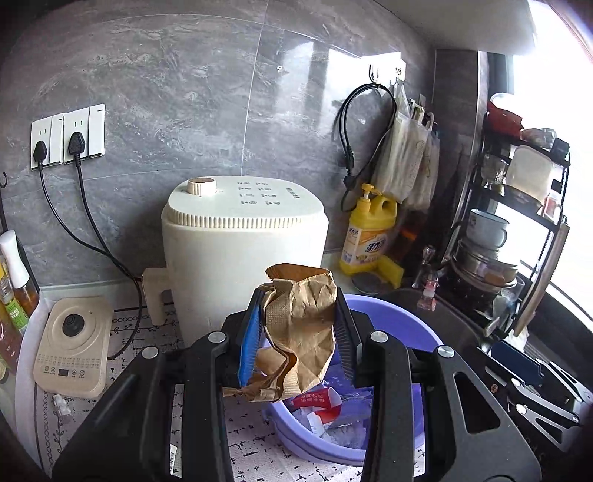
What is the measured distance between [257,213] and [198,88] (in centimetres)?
27.3

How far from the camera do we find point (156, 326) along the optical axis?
349mm

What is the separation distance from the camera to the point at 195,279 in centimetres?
21.8

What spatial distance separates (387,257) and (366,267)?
7.0cm

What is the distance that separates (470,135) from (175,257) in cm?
78.1

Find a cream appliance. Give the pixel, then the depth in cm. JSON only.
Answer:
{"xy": [240, 251], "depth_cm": 21.1}

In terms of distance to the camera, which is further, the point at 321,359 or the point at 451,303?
the point at 451,303

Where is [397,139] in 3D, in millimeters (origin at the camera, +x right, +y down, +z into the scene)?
(246, -239, 480)

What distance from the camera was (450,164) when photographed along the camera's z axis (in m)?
0.55

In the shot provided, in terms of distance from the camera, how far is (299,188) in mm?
332

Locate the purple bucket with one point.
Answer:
(385, 326)

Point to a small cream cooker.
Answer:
(72, 352)

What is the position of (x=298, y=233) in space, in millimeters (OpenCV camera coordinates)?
(3, -4, 229)

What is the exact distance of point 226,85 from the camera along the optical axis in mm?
320

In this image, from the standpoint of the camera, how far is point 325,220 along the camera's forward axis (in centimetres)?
26.9

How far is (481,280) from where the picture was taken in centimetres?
44.1

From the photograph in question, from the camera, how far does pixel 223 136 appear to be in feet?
1.19

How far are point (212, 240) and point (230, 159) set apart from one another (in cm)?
24.3

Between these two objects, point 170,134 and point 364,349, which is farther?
point 170,134

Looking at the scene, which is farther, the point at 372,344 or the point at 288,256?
the point at 288,256

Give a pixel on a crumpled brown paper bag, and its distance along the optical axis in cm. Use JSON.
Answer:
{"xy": [300, 329], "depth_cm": 10.8}
